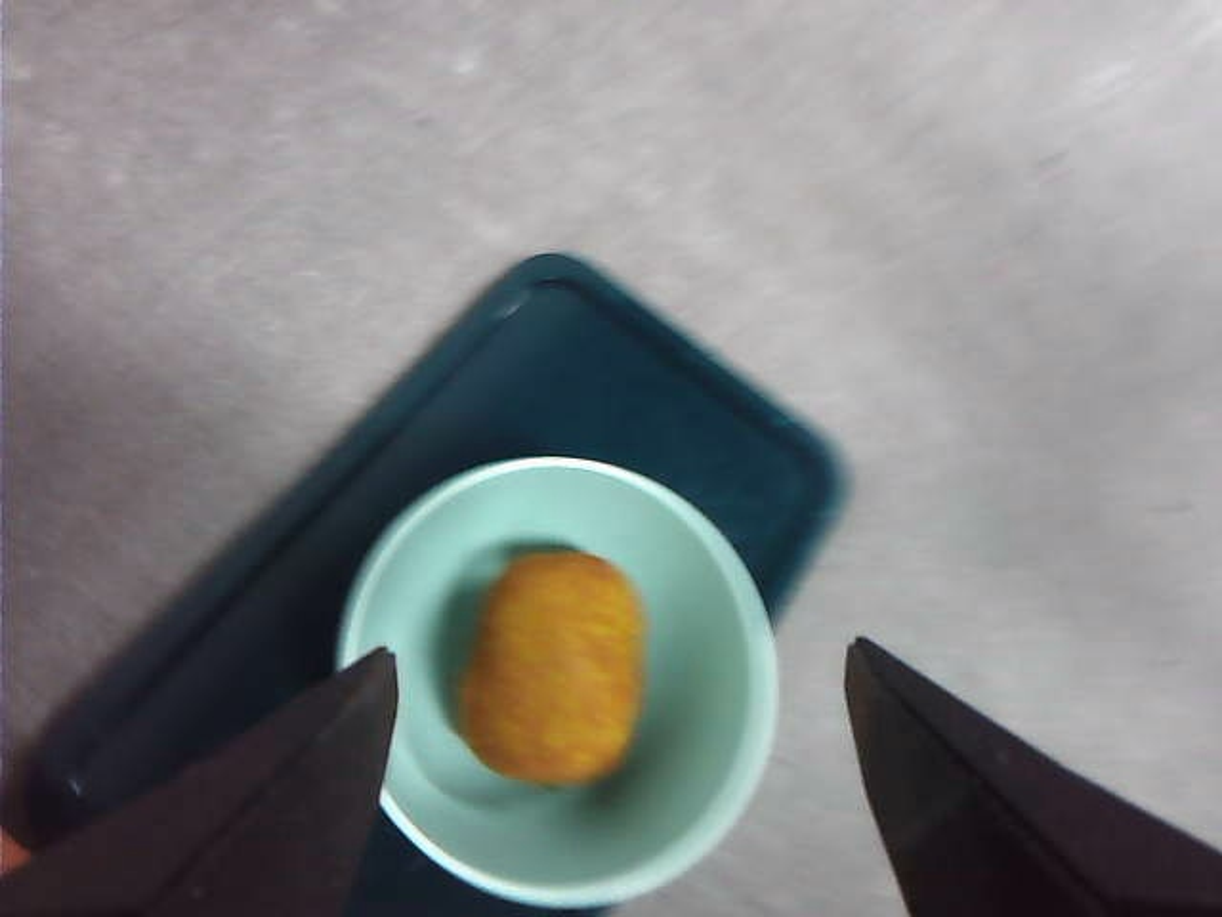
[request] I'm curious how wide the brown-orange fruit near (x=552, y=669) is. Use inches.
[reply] 2.2 in
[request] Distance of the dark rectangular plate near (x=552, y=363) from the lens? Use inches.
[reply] 13.5 in
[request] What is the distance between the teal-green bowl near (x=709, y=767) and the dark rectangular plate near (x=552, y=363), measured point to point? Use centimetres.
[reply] 16.3 cm
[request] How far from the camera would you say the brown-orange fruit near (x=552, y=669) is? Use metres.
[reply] 0.260 m
